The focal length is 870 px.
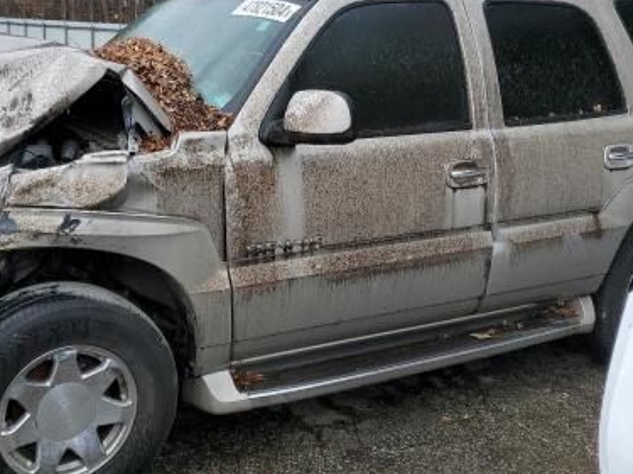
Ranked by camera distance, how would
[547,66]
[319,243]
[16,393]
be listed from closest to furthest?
1. [16,393]
2. [319,243]
3. [547,66]

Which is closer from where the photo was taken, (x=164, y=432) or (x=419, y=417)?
(x=164, y=432)

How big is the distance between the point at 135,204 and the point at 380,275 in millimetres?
1094

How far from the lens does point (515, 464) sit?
366 cm

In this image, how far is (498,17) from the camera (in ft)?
13.0

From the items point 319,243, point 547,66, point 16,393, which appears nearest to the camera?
point 16,393

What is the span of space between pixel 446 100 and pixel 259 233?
1061 millimetres

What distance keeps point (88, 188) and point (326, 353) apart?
4.13ft

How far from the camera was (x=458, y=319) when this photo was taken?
399cm

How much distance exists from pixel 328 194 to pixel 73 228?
39.8 inches

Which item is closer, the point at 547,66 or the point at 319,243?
the point at 319,243

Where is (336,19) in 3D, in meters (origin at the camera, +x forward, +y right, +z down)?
(3.50, 0.08, -0.87)

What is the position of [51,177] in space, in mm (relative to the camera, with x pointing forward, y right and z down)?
(2896, -893, -199)

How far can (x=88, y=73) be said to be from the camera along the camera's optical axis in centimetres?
302

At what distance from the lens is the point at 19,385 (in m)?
2.87

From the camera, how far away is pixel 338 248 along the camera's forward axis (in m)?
3.50

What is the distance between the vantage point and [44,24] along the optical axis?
23322mm

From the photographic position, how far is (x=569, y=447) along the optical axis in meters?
3.84

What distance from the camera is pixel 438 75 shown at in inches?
147

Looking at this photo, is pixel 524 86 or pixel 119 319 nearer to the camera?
pixel 119 319

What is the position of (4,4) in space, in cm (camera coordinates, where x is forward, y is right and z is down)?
(3737, -1365, -1019)

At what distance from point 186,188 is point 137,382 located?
71 centimetres

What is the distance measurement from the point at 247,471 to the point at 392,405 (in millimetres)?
921
